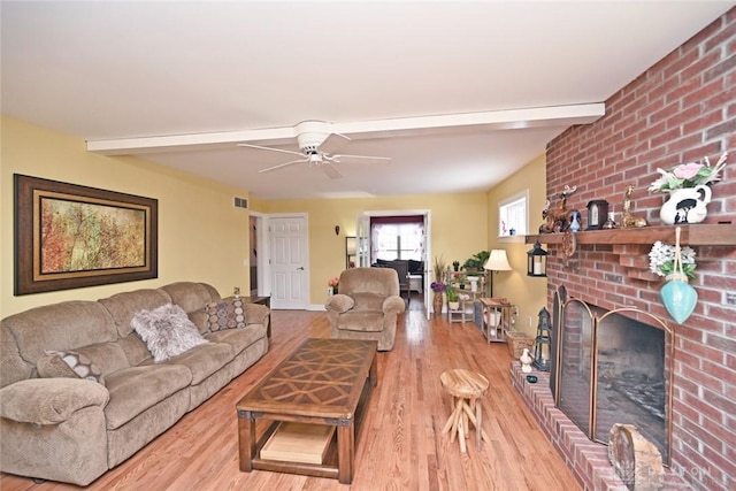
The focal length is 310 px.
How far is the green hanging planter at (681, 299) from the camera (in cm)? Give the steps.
Endpoints: (665, 281), (691, 314)
True size ≈ 18.3 cm
Apparent size = √((691 − 665)² + (314 − 281)²) = 42 px
Depth = focal length × true size ÷ apparent size = 310 × 18.3 ÷ 42 = 135.1 cm
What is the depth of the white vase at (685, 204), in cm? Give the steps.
Endpoints: (659, 211), (707, 211)
True size ≈ 21.1 cm
Apparent size = 707 − 659 = 48 px
Depth = focal length × true size ÷ apparent size = 310 × 21.1 ÷ 48 = 136.3 cm
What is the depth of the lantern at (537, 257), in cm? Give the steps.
Endpoints: (537, 241), (537, 277)
True size ≈ 35.2 cm
Apparent size = 277 − 241 = 36 px
Depth = focal length × true size ÷ apparent size = 310 × 35.2 ÷ 36 = 303.1 cm
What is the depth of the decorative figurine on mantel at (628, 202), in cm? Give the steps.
Endpoints: (632, 184), (633, 227)
True size ≈ 23.8 cm
Apparent size = √((633 − 632)² + (227 − 184)²) = 43 px
Depth = focal length × true size ÷ apparent size = 310 × 23.8 ÷ 43 = 171.6 cm
